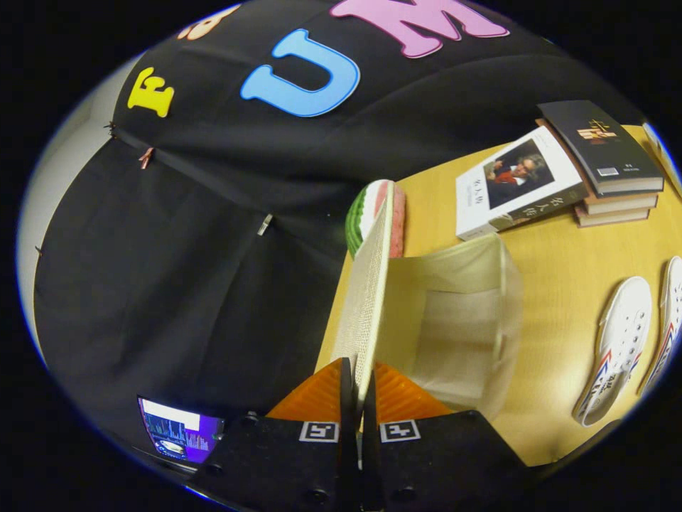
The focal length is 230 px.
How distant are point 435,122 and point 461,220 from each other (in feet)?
1.245

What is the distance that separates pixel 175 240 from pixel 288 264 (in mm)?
555

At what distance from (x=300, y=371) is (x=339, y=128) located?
1127 millimetres

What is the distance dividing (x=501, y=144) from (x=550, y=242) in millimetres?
450

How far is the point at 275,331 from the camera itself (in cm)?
95.1

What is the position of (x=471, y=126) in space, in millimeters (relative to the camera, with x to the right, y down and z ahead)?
(365, -441, 497)

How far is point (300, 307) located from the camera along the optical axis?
105.3 centimetres

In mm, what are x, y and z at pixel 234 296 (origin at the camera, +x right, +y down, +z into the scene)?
(-454, 193, 905)

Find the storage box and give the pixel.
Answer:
(459, 333)

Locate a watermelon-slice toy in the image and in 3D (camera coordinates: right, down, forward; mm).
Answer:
(364, 206), at (56, -142, 570)

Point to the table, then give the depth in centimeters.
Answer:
[559,263], 25.3 centimeters

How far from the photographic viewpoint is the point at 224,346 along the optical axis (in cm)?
80.4

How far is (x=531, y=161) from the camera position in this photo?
0.263 m

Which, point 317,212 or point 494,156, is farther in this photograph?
point 317,212

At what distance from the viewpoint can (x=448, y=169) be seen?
1.892ft

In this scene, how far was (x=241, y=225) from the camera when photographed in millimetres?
1020

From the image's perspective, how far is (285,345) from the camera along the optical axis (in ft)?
3.125

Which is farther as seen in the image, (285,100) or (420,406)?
(285,100)

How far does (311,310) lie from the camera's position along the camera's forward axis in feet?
3.548

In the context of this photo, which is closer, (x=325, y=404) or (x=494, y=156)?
(x=325, y=404)
